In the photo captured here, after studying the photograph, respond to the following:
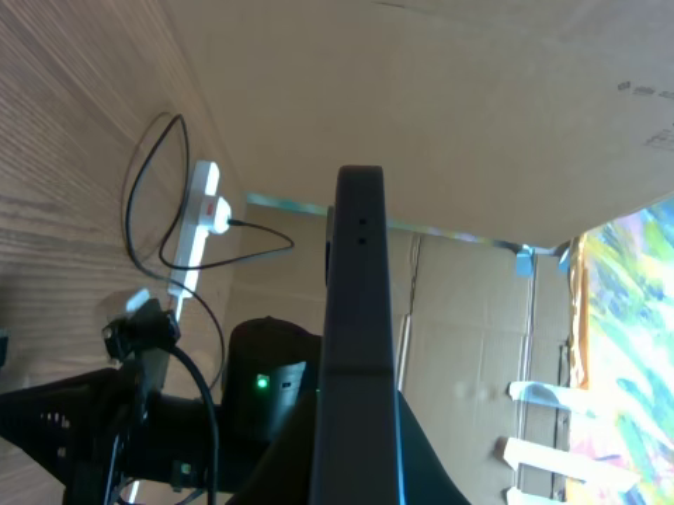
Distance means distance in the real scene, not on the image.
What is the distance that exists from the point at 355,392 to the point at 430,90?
554 millimetres

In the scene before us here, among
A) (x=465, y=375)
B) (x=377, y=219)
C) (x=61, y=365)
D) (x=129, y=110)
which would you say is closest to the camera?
(x=377, y=219)

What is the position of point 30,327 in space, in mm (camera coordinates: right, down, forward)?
(-231, 57, 341)

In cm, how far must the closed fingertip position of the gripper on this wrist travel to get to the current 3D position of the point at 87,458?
25.7

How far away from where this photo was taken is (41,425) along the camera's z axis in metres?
0.294

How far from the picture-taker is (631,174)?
0.687 metres

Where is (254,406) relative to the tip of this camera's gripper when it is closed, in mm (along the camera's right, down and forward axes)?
(-51, 62, 189)

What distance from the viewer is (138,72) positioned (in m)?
0.451

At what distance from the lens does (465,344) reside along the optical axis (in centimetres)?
111.7

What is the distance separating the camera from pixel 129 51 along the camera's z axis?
42.7cm

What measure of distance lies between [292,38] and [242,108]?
0.206m

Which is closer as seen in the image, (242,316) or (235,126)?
(235,126)

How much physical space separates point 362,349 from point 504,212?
36.36 inches

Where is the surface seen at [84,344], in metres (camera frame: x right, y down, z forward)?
(-0.239, 0.087, 0.429)

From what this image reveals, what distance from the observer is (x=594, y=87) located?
0.509 m

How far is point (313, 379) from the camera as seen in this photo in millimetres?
287

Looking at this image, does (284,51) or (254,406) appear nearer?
(254,406)

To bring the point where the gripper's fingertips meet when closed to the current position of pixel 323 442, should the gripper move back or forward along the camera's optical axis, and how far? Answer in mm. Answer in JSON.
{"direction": "back", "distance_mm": 28}

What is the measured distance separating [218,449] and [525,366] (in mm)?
995

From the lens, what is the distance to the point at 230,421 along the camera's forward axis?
0.295 metres

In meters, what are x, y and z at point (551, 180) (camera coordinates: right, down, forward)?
(0.354, -0.120, 0.751)

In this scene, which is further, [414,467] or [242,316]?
[242,316]

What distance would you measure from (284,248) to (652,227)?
3.236ft

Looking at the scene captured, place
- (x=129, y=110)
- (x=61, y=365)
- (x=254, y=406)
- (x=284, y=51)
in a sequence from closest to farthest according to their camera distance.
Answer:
(x=254, y=406) < (x=61, y=365) < (x=129, y=110) < (x=284, y=51)

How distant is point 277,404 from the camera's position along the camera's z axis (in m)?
0.283

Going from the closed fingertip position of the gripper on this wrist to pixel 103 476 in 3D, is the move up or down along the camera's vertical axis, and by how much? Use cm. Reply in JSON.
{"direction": "down", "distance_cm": 9.9}

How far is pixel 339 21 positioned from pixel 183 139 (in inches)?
10.33
